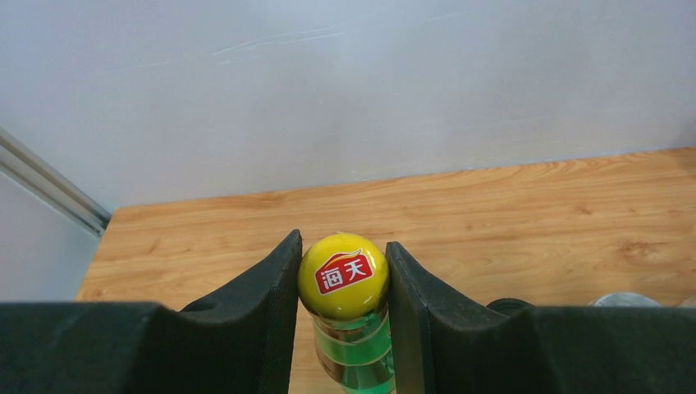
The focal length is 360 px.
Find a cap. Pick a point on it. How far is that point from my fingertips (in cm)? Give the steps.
Where the fingertips would meet: pixel (352, 244), depth ≈ 14.9 cm
Cap: pixel (344, 268), depth ≈ 12.0 cm
Ahead = object depth - fingertip depth = 12.0 - 14.9 = -2.9 cm
Right of the fingertips ≈ -0.3 cm
Down from the fingertips ≈ 0.5 cm
Distance = sqrt(ahead^2 + right^2 + down^2) = sqrt((-2.9)^2 + (-0.3)^2 + 0.5^2) = 3.0 cm
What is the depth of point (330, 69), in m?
0.390
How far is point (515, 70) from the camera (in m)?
0.394
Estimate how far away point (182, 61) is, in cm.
37.8
